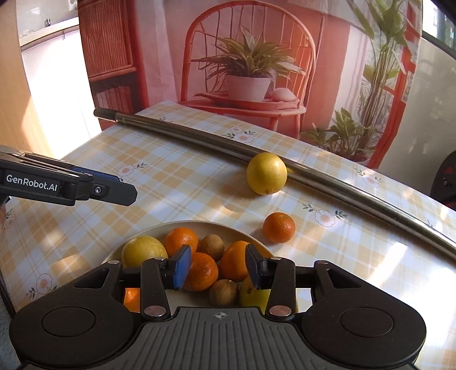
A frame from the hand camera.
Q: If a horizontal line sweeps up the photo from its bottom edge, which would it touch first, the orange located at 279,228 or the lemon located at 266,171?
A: The orange
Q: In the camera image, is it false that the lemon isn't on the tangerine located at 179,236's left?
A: No
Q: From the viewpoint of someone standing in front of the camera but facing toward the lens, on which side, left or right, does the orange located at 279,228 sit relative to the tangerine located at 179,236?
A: Left
